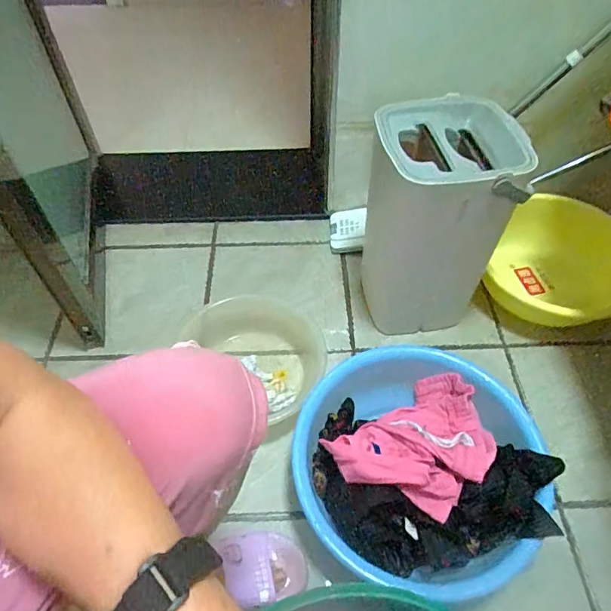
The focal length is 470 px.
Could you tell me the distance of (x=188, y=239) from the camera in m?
1.08

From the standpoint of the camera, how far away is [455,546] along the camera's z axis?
641 millimetres

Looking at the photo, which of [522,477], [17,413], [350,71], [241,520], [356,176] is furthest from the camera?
[356,176]

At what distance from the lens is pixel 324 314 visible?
980mm

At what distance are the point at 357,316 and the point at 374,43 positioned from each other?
0.51 m

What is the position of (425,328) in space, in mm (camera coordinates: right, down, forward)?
(236, 45, 924)

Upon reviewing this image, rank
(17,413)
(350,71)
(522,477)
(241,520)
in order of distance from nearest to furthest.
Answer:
(17,413) → (522,477) → (241,520) → (350,71)

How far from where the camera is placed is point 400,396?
0.81m

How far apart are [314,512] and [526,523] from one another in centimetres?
28.4

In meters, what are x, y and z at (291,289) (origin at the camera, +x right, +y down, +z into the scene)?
(-0.031, -0.036, 1.036)

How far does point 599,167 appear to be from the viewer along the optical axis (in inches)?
39.29

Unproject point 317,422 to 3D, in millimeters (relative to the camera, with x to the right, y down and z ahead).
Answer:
(18, 182, 734)

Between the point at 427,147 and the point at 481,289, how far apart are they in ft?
1.03

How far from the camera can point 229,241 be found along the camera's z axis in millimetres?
1085

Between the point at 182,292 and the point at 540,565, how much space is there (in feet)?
2.64

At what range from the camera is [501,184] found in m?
0.63

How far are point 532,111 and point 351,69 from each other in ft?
1.24

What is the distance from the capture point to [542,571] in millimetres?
703

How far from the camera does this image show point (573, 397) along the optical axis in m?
0.88

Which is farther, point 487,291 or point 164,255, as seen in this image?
point 164,255

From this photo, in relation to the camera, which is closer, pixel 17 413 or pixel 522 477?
pixel 17 413

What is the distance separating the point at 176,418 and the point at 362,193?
0.83 metres

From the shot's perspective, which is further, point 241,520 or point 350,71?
point 350,71
